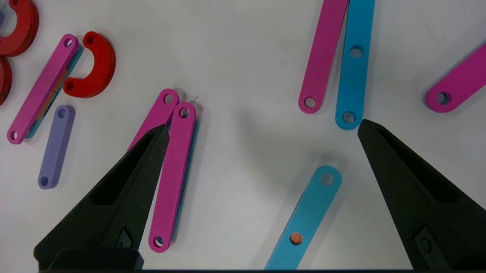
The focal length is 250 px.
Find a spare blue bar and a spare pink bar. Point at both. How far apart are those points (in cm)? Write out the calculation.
Spare blue bar: pixel (355, 64), depth ≈ 18.4 cm
Spare pink bar: pixel (322, 57), depth ≈ 18.9 cm
Offset across the image ≈ 2.4 cm
Depth offset = 18.9 − 18.4 = 0.5 cm
Total distance = √(offset across the image² + depth offset²) = √(2.4² + 0.5²) = 2.5 cm
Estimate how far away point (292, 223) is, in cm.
18.3
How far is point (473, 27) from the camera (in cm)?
17.5
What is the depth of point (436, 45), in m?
0.179
